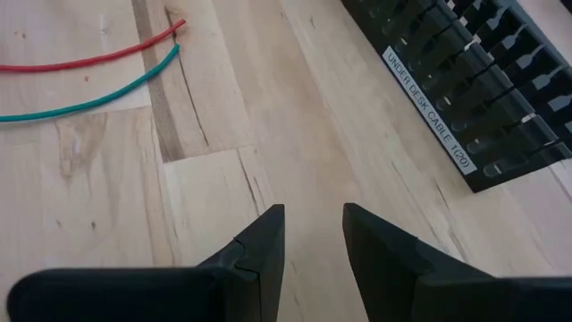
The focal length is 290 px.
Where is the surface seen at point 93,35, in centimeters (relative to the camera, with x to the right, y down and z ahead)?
(-10.0, -6.5, 14.7)

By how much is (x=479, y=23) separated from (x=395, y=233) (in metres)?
0.163

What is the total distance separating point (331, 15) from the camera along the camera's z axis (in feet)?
0.626

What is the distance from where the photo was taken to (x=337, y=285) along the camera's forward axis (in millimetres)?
123

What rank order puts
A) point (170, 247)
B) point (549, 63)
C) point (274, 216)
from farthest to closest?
point (549, 63), point (170, 247), point (274, 216)

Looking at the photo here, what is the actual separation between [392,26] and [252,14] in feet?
0.276

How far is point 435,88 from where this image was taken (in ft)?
0.516

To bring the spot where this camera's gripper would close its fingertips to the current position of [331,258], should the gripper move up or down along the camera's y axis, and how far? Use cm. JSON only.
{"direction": "down", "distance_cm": 2.4}

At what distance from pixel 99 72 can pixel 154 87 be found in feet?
0.086

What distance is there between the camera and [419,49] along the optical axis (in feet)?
0.517

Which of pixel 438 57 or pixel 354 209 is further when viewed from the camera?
pixel 438 57

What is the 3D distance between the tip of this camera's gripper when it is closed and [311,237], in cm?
2.5

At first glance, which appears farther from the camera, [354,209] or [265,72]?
[265,72]

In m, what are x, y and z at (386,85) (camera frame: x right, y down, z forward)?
(0.060, -0.047, 0.176)

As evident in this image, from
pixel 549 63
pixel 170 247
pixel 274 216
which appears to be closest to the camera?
pixel 274 216

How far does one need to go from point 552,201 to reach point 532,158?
0.064m

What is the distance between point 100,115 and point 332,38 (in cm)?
13.7

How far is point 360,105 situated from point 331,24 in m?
0.063

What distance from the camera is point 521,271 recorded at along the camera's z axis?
14.4 cm

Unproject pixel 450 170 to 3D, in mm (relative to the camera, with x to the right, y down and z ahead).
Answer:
(91, 5, 161)

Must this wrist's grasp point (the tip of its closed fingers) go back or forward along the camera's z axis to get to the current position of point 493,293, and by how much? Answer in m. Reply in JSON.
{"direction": "back", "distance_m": 0.070}

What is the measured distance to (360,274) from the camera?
8.7 cm

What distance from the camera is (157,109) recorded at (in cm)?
13.9

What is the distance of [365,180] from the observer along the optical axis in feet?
0.481

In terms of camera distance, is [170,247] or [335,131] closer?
[170,247]

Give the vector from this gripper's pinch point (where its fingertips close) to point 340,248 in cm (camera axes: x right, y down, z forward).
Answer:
(1.3, 2.0, 2.1)

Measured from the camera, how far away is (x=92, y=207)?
0.115 m
